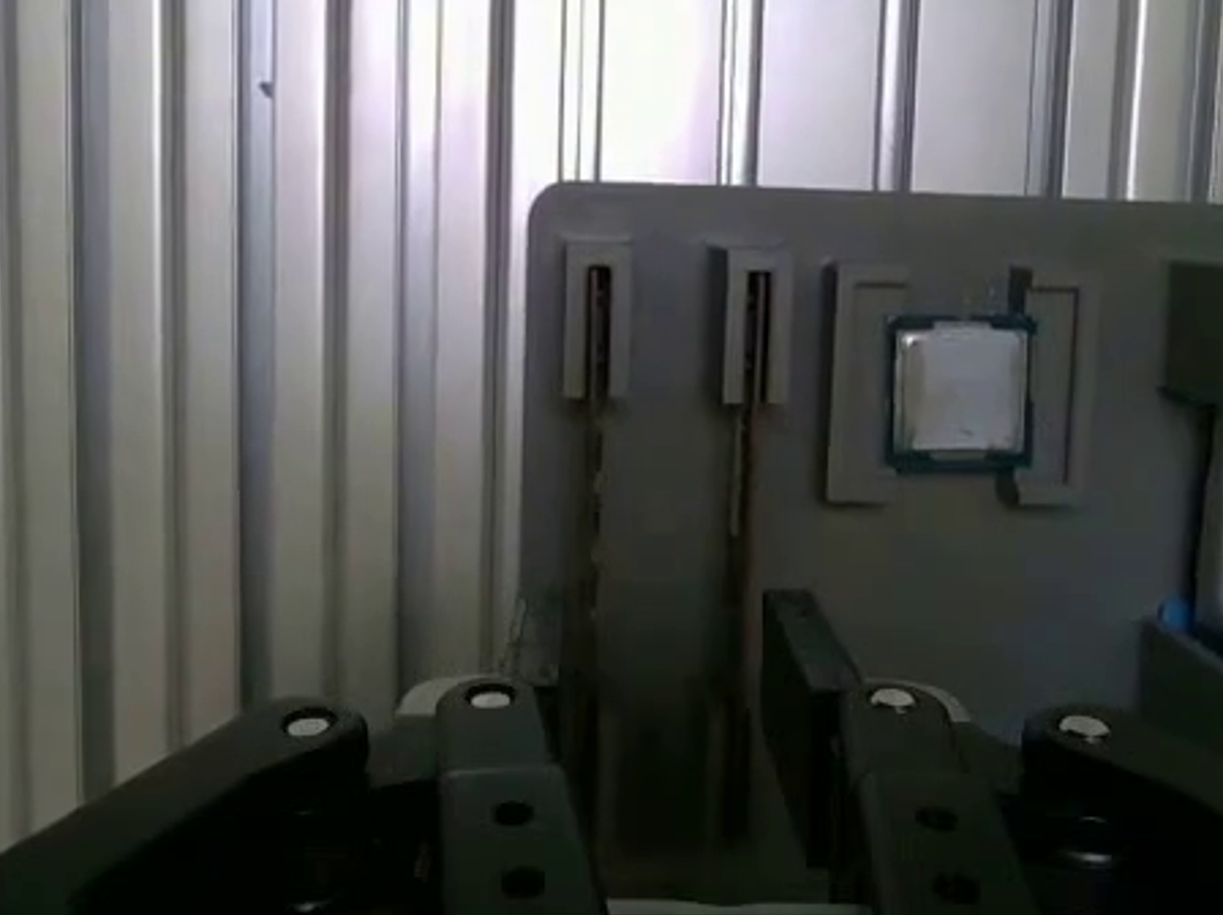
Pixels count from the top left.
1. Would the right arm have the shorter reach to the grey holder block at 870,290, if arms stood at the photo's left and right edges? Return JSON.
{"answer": "yes"}
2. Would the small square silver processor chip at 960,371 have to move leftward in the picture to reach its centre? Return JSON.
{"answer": "yes"}
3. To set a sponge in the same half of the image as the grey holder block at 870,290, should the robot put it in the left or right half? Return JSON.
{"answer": "right"}
